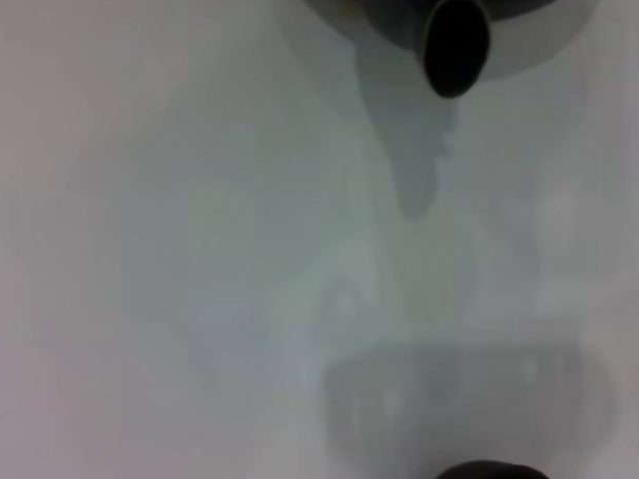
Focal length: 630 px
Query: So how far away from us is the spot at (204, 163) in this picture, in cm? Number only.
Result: 18.4
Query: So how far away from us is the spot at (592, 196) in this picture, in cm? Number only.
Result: 22.2
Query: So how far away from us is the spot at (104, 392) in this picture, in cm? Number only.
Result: 16.8
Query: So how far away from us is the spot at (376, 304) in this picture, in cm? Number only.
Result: 19.4
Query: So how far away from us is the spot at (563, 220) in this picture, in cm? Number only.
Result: 21.7
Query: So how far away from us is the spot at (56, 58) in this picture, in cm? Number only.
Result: 17.6
